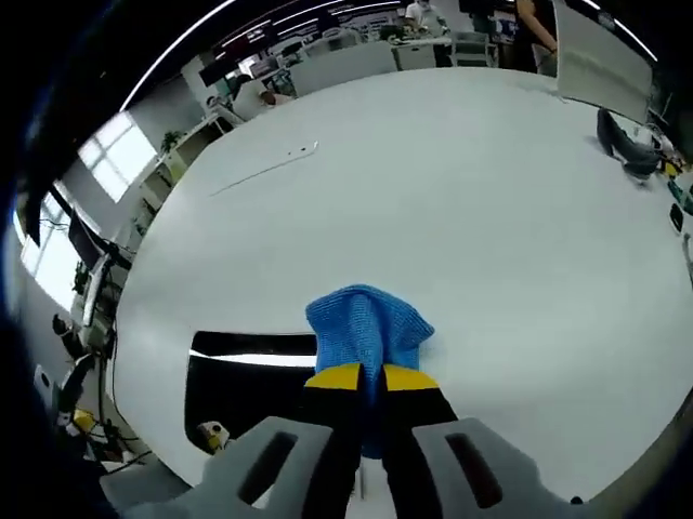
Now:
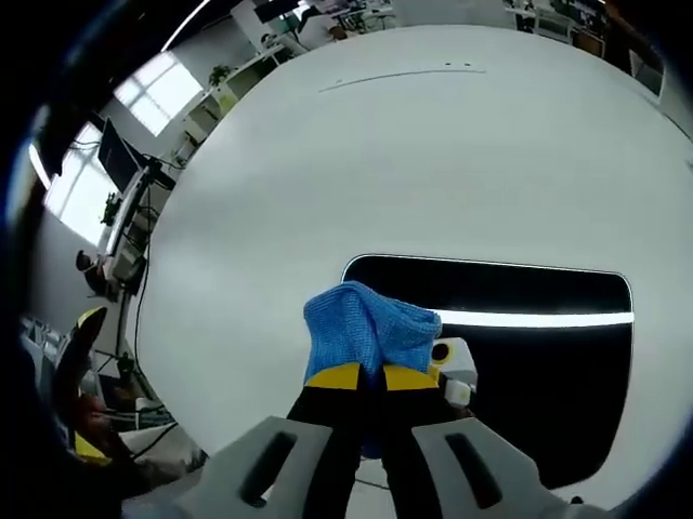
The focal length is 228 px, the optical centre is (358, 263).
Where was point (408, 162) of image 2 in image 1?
[223, 266]
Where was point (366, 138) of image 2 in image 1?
[211, 248]
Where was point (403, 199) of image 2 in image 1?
[215, 294]
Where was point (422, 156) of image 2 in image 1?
[230, 260]
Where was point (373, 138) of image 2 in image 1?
[214, 248]
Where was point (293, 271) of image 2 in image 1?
[175, 340]
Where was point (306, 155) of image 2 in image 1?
[185, 262]
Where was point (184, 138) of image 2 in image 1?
[142, 206]
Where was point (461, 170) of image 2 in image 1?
[245, 267]
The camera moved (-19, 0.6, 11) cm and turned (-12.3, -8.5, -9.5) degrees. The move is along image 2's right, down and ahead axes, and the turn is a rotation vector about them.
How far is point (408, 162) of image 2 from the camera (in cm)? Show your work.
In image 1: (223, 266)
Lens distortion: too large to triangulate
Depth by eye ≈ 19.4 cm
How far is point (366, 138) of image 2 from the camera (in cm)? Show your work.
In image 1: (211, 248)
Lens distortion: too large to triangulate
Depth by eye ≈ 22.6 cm
